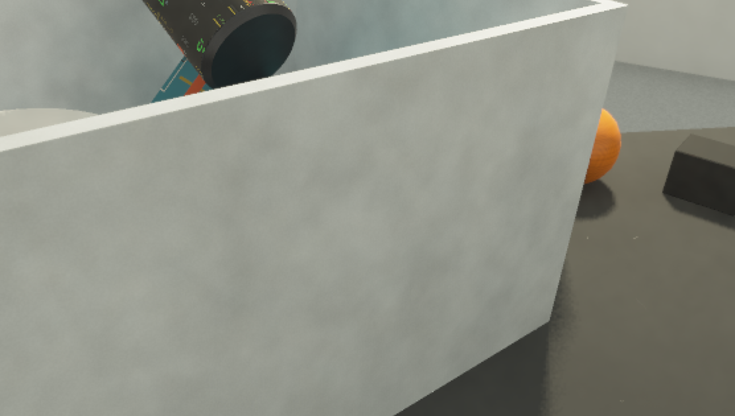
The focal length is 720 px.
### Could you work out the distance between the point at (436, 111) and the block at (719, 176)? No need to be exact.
From the point at (436, 111) to the block at (719, 176) it is 43cm.

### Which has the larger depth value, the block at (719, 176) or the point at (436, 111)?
Between the point at (436, 111) and the block at (719, 176), the one that lies farther from the camera is the block at (719, 176).

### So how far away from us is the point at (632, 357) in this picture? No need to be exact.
The scene depth at the point at (632, 357) is 48cm.

